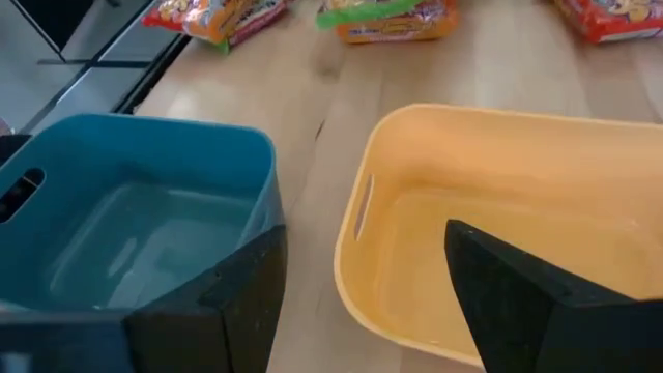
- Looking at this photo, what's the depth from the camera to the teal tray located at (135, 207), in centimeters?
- 30.3 cm
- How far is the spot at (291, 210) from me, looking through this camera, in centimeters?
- 28.2 cm
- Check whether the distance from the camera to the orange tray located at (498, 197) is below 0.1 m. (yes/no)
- no
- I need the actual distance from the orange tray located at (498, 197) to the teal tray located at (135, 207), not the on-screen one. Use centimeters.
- 30.6 cm
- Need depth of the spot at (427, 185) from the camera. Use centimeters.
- 26.2 cm
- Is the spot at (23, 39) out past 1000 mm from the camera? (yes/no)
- yes
